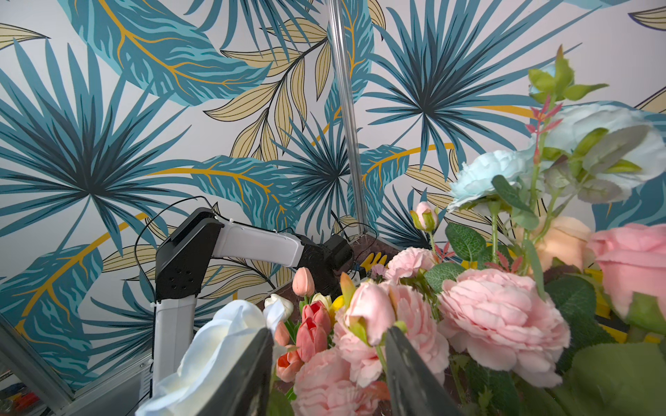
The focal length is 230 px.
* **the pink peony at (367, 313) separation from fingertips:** 32 mm.
